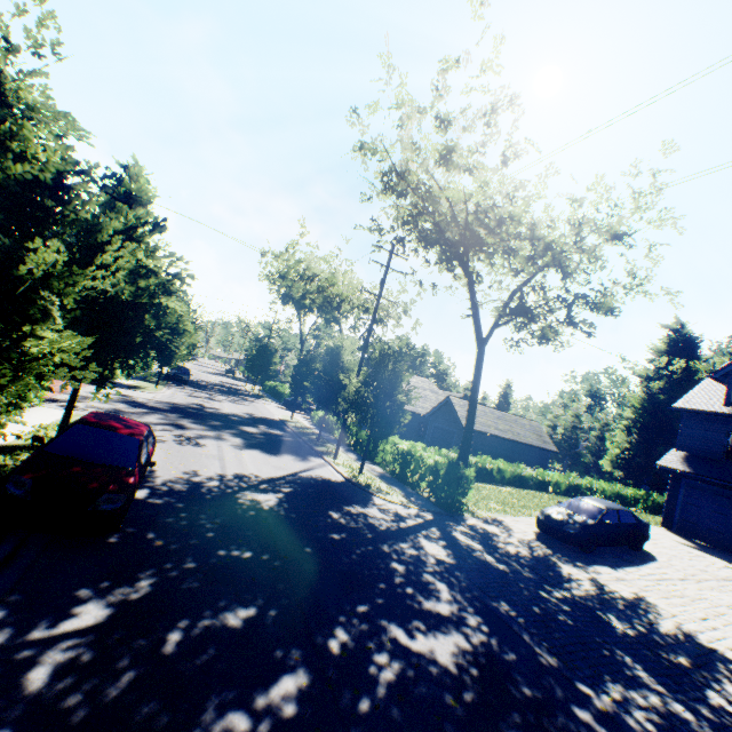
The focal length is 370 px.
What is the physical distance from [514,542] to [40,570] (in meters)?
13.2

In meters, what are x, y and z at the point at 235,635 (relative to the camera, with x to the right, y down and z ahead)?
(-1.87, 3.84, 5.22)

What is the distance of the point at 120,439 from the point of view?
7926 millimetres

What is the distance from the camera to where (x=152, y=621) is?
5070 mm

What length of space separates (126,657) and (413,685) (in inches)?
149

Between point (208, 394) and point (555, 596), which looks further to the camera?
point (208, 394)

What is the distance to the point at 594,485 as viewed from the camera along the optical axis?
31.7 meters

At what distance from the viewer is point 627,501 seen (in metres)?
33.2

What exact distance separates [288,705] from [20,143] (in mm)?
7223

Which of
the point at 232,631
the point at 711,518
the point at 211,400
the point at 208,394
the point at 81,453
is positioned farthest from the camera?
the point at 208,394

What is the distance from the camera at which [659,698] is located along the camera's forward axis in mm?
6383

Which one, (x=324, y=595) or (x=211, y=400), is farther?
(x=211, y=400)

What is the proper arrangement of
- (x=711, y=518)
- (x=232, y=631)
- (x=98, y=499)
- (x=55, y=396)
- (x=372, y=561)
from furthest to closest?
(x=711, y=518)
(x=55, y=396)
(x=372, y=561)
(x=98, y=499)
(x=232, y=631)

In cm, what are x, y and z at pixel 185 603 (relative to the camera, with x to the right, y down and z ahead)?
(-276, 363, 560)

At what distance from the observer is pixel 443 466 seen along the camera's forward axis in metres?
15.6

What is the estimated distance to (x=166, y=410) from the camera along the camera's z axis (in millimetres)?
20656

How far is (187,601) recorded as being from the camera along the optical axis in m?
5.66

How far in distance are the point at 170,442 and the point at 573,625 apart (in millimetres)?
14048

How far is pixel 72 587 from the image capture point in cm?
531

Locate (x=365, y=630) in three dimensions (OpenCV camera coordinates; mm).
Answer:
(-10, 4414, 6102)

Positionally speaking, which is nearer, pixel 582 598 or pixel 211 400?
pixel 582 598

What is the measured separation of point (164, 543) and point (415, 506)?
965 centimetres

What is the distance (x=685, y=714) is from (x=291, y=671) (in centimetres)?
672
